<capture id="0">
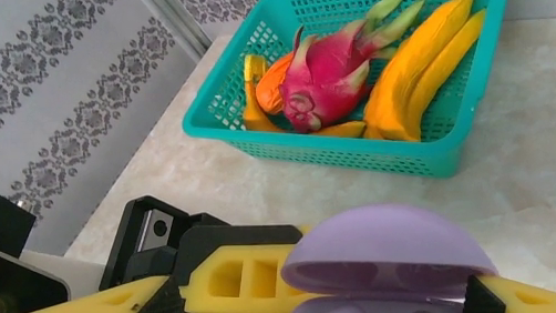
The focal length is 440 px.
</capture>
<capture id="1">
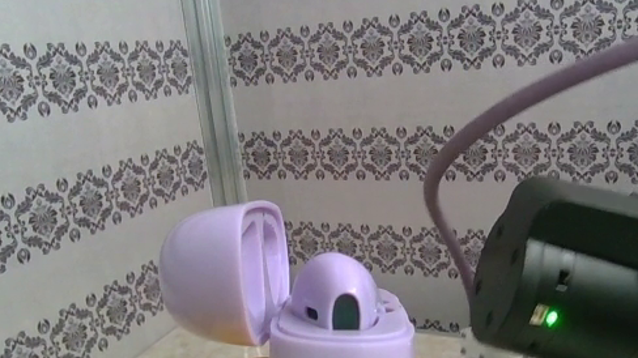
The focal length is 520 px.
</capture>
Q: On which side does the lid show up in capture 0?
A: right
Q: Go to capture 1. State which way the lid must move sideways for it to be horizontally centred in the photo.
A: right
